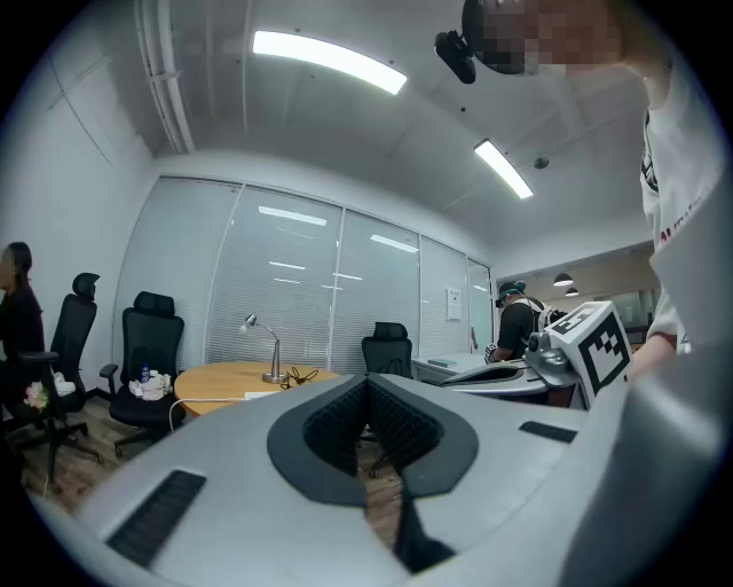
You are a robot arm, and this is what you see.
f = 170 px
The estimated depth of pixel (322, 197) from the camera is 1.7 m.
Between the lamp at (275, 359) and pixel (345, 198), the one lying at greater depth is pixel (345, 198).
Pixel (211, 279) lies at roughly 1.2 m from the camera.
